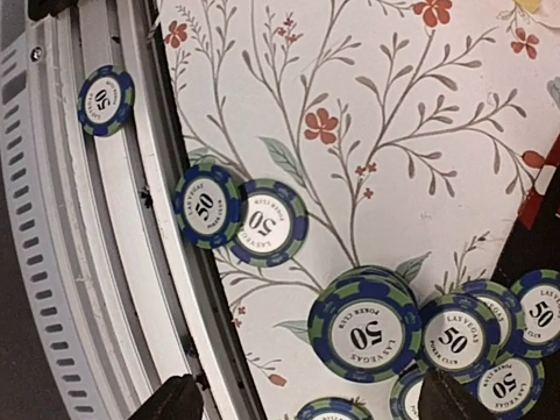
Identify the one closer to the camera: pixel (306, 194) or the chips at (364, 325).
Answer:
the chips at (364, 325)
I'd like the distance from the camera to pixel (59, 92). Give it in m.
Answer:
0.207 meters
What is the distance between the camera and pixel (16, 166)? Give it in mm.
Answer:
219 millimeters
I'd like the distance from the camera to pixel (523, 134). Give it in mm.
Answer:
148 millimeters
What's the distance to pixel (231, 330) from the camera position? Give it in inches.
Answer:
7.5 inches
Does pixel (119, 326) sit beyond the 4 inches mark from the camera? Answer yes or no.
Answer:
yes
